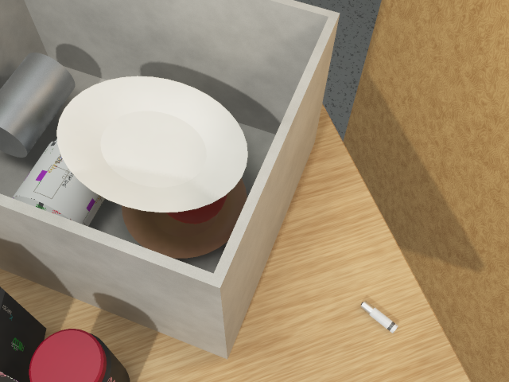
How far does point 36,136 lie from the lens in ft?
2.122

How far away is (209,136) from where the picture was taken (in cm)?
58.9

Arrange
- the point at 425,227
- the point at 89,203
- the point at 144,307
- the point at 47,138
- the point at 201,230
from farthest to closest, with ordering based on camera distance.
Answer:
1. the point at 425,227
2. the point at 47,138
3. the point at 201,230
4. the point at 89,203
5. the point at 144,307

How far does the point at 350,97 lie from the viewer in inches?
68.31

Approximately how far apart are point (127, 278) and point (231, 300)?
8.9 centimetres

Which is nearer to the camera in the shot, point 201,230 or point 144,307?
point 144,307

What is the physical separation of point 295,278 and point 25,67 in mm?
401

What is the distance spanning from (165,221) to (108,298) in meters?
0.133

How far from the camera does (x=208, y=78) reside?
0.683 meters

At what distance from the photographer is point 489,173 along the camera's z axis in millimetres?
870

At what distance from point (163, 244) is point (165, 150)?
126 mm

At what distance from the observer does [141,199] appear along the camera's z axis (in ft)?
1.653

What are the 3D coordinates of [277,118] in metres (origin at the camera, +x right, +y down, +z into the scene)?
(0.030, -0.092, 0.699)

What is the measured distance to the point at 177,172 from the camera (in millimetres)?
549

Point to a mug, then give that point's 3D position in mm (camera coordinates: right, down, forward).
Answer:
(31, 102), at (-255, -102, 633)

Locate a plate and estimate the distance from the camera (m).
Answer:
[152,144], 0.565 m

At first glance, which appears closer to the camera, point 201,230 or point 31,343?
point 31,343

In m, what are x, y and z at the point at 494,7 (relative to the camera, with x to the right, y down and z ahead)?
(0.325, -0.249, 0.750)

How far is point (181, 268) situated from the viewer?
404mm
